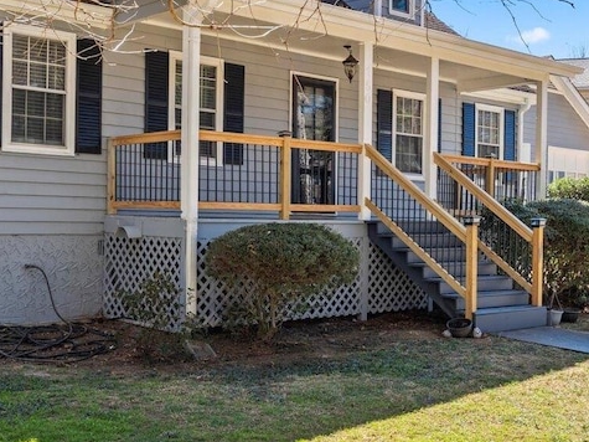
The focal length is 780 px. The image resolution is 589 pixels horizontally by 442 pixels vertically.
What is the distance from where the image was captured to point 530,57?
11837 mm

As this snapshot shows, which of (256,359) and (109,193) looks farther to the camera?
(109,193)

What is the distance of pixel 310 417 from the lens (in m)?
5.36

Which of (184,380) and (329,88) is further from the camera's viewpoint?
(329,88)

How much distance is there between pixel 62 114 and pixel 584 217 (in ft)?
22.3

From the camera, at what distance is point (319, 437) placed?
16.1 ft

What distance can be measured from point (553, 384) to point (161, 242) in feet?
14.5

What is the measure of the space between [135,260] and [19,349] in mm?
1801

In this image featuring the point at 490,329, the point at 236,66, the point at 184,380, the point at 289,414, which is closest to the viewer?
the point at 289,414

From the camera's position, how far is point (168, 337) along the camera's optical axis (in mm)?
7451

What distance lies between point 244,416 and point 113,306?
175 inches

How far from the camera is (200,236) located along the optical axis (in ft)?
27.9

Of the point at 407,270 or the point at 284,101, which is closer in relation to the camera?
the point at 407,270

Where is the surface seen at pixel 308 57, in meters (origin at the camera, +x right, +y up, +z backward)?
(0.21, 2.45, -11.65)

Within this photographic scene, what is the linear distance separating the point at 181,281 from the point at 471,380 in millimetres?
3278

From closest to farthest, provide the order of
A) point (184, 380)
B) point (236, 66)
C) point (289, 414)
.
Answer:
point (289, 414) → point (184, 380) → point (236, 66)

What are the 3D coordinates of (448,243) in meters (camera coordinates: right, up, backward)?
(2.03, -0.30, -10.19)

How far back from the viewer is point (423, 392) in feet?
20.0

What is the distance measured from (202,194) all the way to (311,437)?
5.84 m

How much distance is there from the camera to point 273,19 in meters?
8.93

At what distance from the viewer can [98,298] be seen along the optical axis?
9546 millimetres

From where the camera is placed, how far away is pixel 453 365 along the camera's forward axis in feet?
23.5

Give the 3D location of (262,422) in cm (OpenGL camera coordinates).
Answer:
(-22, -136, -522)
